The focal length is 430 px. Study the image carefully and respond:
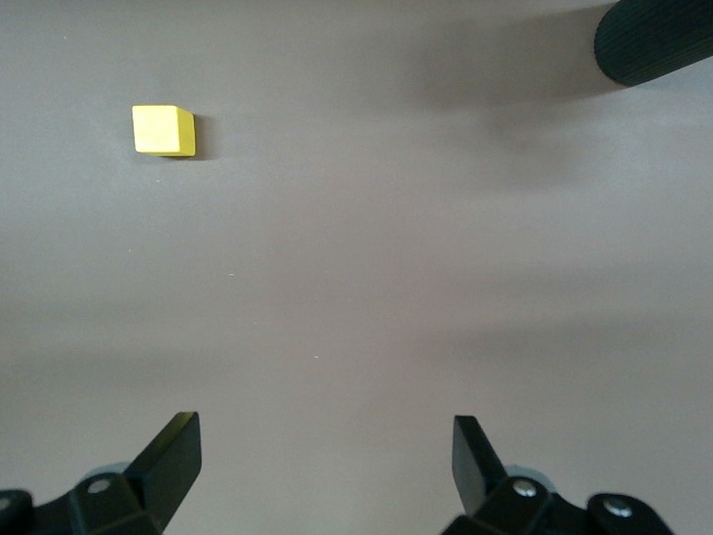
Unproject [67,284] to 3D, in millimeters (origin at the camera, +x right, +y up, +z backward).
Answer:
(-376, -20, -550)

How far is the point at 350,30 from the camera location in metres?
0.493

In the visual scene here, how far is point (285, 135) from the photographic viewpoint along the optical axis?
515 millimetres

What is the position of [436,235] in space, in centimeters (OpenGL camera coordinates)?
(9.5, 4.2, -53.5)

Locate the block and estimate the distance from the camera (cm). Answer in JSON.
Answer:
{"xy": [164, 129], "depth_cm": 46.6}

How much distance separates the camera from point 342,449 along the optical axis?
58.9 cm

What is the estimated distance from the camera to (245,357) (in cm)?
56.6

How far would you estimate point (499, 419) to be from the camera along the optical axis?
0.579 metres

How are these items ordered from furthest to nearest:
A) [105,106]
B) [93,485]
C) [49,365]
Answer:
[49,365] > [105,106] > [93,485]

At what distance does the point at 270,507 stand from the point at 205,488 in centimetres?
9.5

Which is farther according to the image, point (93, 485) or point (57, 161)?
point (57, 161)

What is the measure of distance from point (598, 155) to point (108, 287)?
2.076 feet

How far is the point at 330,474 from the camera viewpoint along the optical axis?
1.957 ft

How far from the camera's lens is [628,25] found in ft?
1.379

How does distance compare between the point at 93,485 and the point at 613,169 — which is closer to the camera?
the point at 93,485

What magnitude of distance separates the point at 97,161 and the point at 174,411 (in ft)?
1.109

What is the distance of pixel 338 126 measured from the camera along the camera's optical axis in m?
0.512

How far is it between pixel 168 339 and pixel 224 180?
0.726ft
